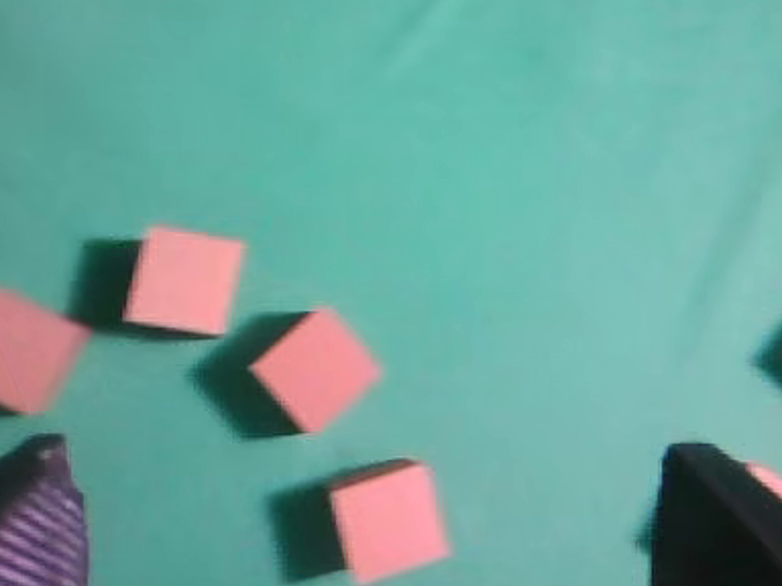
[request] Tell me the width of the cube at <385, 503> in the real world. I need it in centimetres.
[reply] Roughly 3.1cm
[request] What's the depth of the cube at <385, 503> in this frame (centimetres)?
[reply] Roughly 30.9cm
